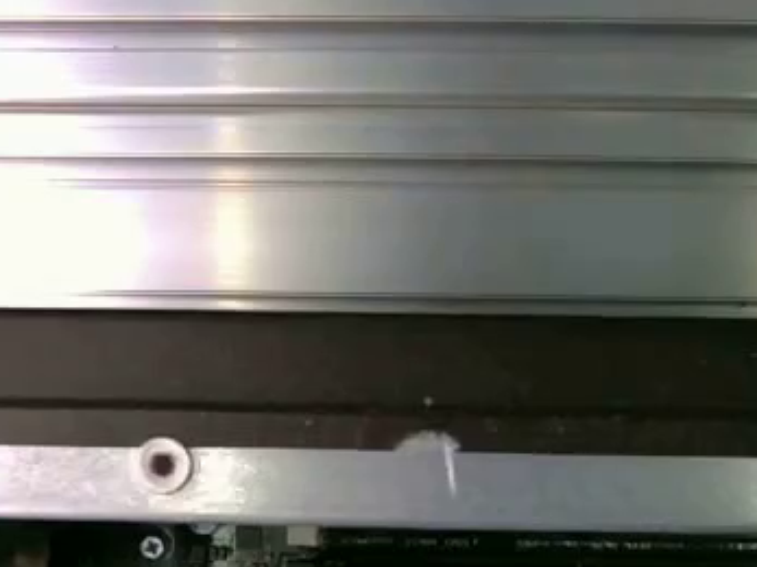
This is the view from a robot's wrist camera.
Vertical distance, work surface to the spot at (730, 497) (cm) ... 17.9
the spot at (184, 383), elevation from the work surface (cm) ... 17.9
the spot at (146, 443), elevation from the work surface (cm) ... 17.9
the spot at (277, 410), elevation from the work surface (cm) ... 17.9
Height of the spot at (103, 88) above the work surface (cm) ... 0.0
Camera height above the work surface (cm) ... 25.3
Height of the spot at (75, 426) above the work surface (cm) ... 17.9
